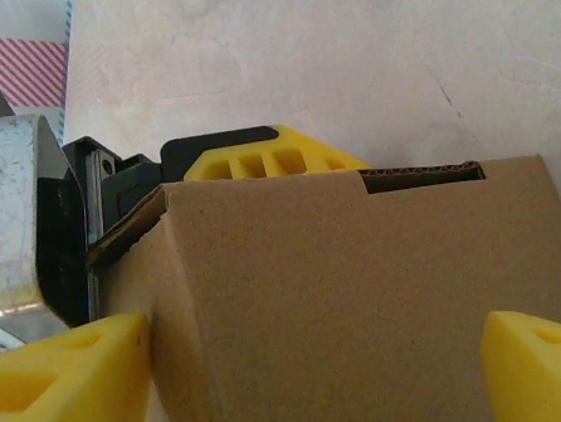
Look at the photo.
Straight-line range from the fingertips to the cardboard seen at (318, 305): 1 centimeter.
